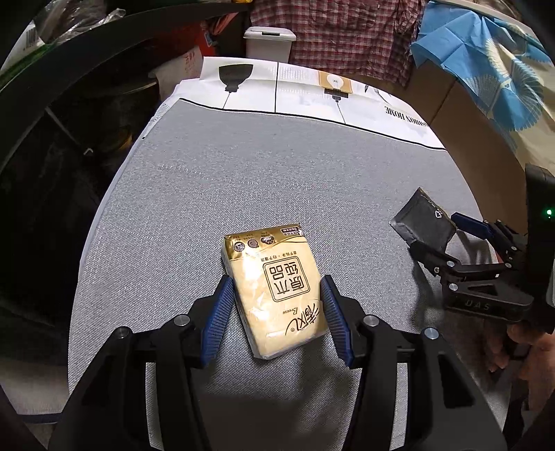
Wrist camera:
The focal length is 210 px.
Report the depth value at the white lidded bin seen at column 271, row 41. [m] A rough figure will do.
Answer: roughly 0.55 metres
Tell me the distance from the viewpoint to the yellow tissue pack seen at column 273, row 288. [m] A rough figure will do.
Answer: roughly 0.11 metres
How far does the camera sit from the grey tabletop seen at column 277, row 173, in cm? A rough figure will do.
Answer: roughly 19 centimetres
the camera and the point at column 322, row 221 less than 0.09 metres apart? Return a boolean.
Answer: false
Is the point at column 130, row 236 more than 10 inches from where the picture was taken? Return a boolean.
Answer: false
